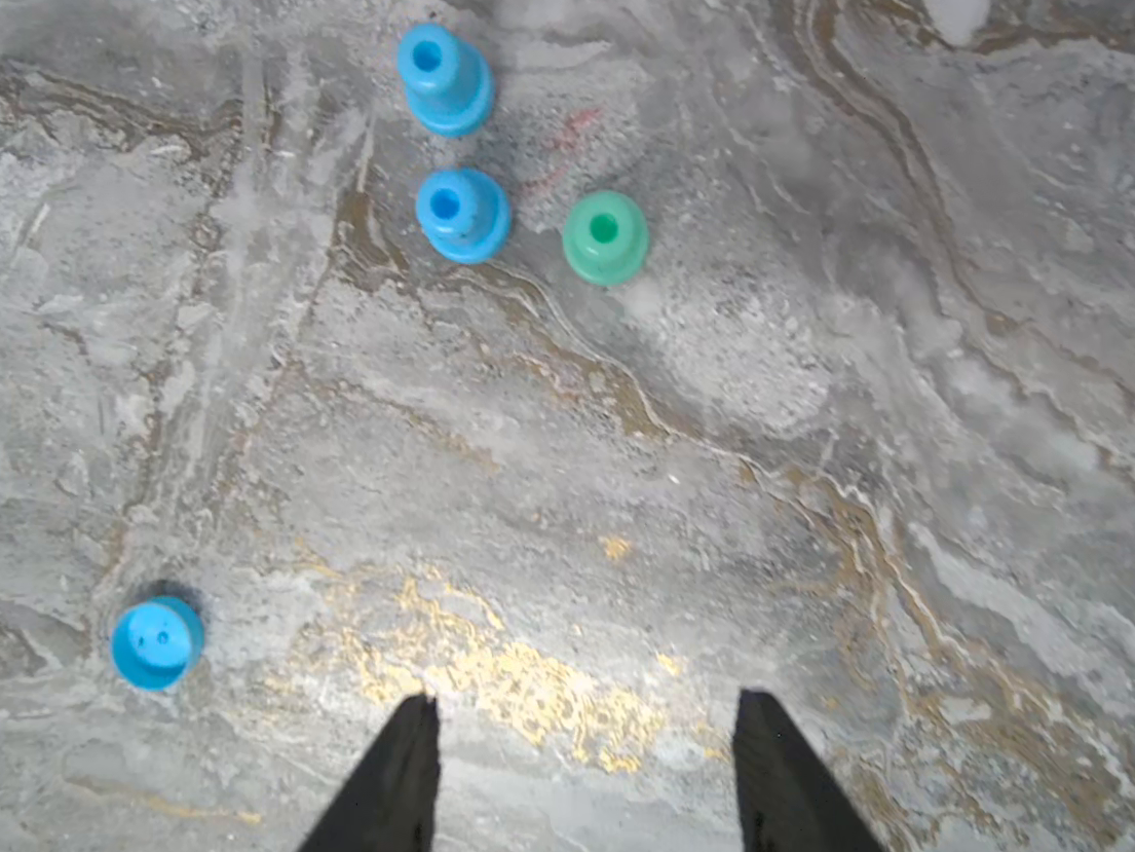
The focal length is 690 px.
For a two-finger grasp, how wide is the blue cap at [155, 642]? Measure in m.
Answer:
Around 0.031 m, I'd say.
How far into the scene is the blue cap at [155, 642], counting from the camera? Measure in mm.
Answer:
Close to 225 mm.
